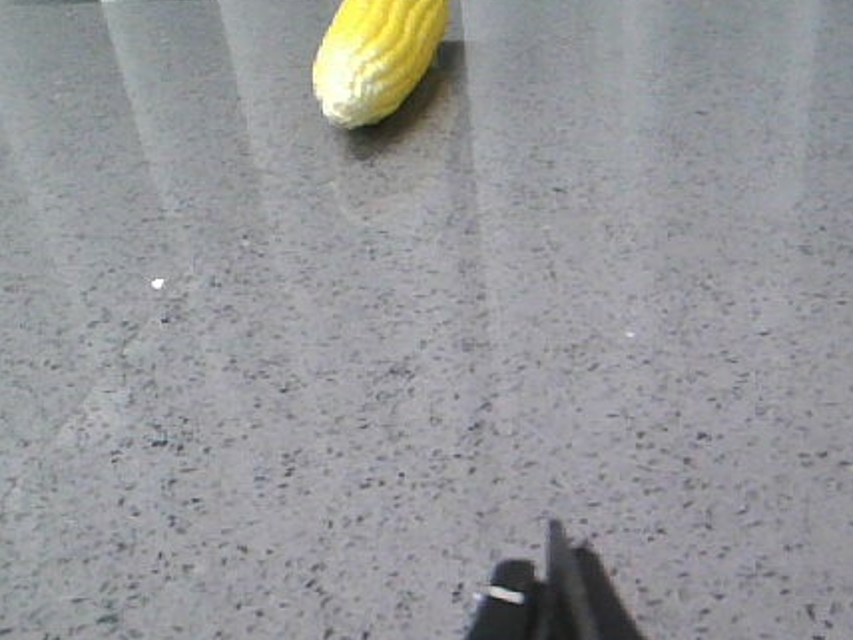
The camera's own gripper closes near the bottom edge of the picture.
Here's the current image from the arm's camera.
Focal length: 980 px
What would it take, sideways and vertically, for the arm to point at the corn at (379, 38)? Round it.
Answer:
Left by 3 in, then up by 2 in.
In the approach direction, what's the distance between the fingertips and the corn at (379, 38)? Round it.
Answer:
14 in.
